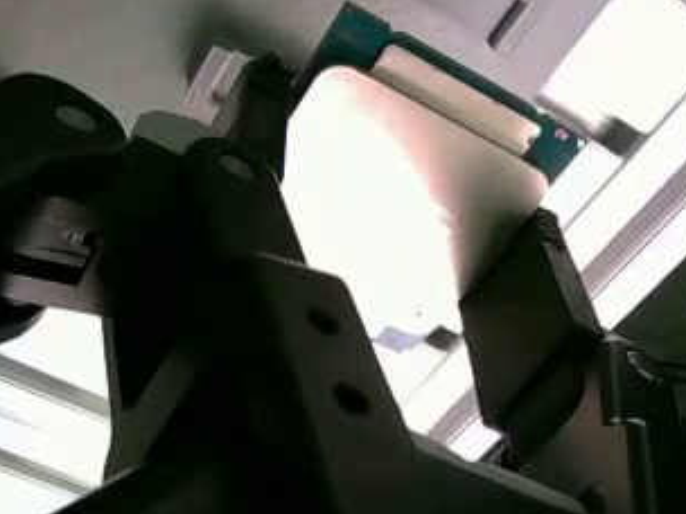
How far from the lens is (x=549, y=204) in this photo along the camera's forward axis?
0.24 m

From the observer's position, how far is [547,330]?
135 mm

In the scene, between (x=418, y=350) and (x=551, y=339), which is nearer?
(x=551, y=339)

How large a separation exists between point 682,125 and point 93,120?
170 mm

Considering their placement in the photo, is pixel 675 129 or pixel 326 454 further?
pixel 675 129

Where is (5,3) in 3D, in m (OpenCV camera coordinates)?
(-0.077, -0.058, 0.200)

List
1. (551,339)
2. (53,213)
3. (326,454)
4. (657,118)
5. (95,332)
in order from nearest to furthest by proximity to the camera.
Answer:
(326,454), (53,213), (551,339), (657,118), (95,332)

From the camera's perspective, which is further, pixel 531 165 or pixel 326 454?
pixel 531 165

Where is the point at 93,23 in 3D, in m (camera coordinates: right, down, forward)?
(-0.057, -0.054, 0.203)

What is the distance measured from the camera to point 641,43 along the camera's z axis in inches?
8.55

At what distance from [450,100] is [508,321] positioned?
0.120 feet

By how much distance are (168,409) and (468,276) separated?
0.244 feet

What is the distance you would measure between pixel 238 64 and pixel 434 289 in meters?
0.08

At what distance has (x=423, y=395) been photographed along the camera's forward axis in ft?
0.93

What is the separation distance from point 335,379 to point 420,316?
0.08 metres

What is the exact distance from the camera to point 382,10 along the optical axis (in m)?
0.20

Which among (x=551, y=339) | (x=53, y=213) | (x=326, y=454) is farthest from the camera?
(x=551, y=339)

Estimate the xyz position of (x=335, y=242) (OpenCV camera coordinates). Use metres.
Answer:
(-0.001, -0.002, 0.147)

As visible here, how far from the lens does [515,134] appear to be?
146 millimetres

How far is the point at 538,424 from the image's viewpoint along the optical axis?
0.13 metres

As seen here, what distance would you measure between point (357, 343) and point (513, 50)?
0.13 m

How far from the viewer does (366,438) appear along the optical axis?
0.08 metres

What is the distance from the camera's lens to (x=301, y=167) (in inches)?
5.49
